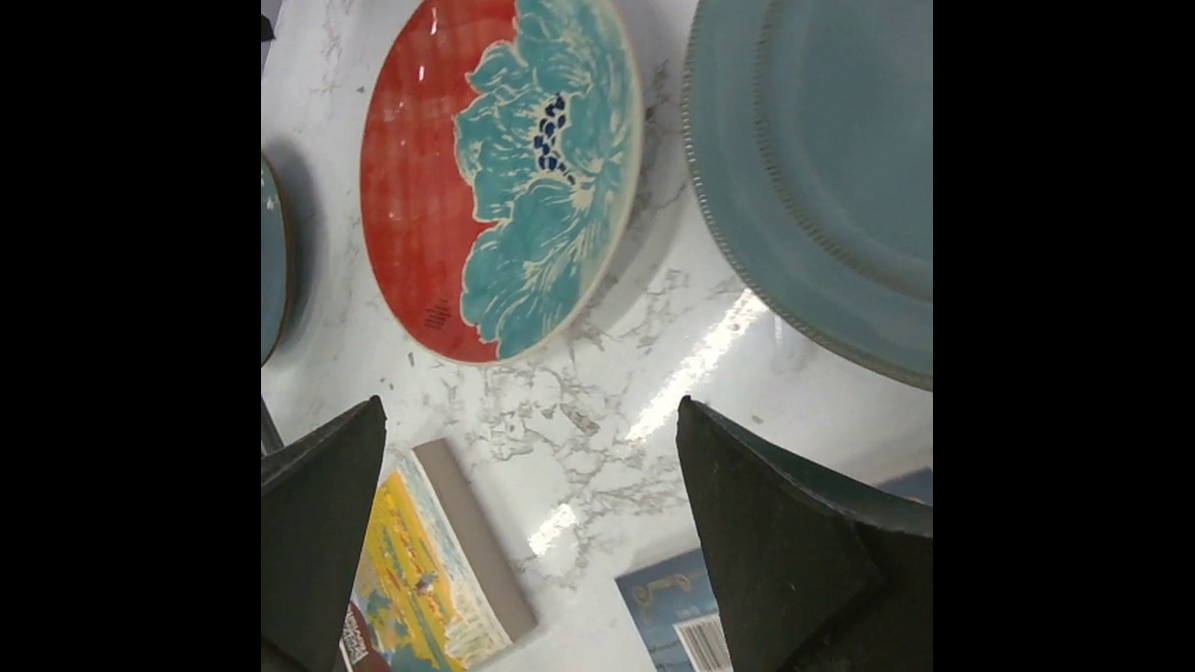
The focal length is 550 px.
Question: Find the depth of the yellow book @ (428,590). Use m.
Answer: Approximately 0.346 m

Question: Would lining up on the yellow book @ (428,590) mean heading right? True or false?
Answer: False

